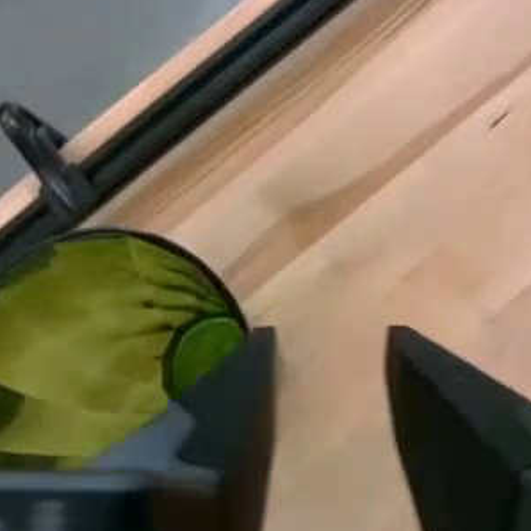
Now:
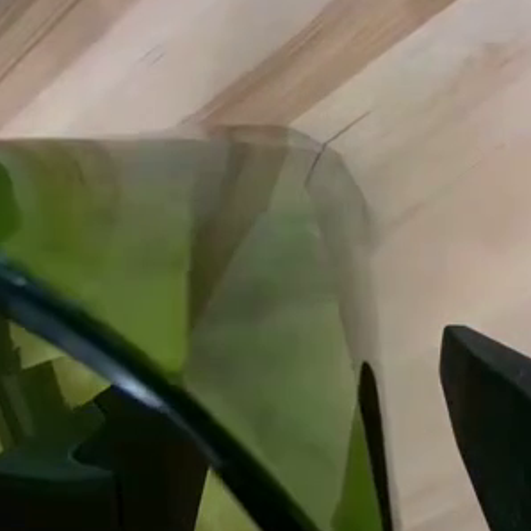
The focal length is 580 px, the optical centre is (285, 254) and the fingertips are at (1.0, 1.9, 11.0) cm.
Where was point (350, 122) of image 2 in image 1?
[265, 308]
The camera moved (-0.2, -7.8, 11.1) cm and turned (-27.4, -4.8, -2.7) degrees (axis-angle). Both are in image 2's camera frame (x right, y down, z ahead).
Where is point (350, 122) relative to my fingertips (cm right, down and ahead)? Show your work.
Same point in image 1: (265, 308)
Lens distortion: small
Corrected for the turn = (265, 308) rotated by (27.4, 4.8, 2.7) degrees = (319, 19)
Disparity in y = 19 - 122 = -103 px
Pixels from centre = 19 - 254 = -235 px
Depth = (focal length · move down - pixels from centre · move ahead) / disparity = (580 · (-7.8) - (-235) · 11.1) / (-103) = (-4524 - (-2608.5)) / (-103) = -1915.5 / (-103) = 18.6 cm
Right of the camera = (x - centre x) · depth / focal length = (350 - 285) · 18.6 / 580 = 2.1 cm
Down from the camera = (y - centre y) · depth / focal length = (122 - 254) · 18.6 / 580 = -4.2 cm
Offset = (right, down, depth) - fingertips = (2.1, -4.2, 18.6) - (1.0, 1.9, 11.0) = (1.1, -6.1, 7.6) cm
Between the fingers? no
